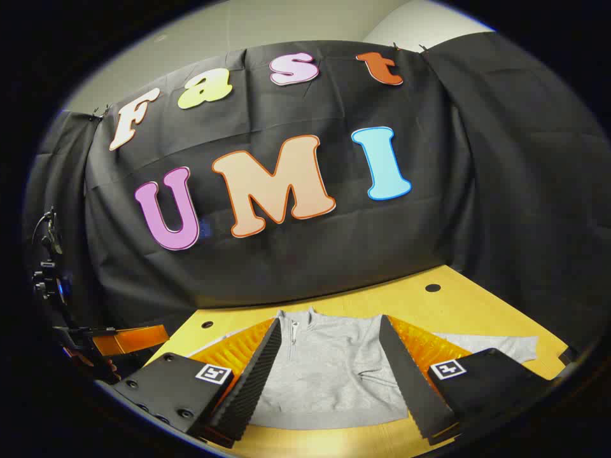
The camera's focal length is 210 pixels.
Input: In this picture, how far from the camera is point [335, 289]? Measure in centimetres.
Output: 69.7 centimetres from the camera.
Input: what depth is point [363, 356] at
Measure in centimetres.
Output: The camera is 35.8 centimetres from point [363, 356].
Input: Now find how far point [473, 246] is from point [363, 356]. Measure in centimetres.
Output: I'd say 77.2 centimetres.
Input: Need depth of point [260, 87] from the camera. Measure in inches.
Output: Somewhere near 23.5 inches.
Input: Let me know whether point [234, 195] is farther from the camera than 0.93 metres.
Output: No.
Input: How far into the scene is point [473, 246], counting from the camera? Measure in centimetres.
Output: It's roughly 70.9 centimetres from the lens.
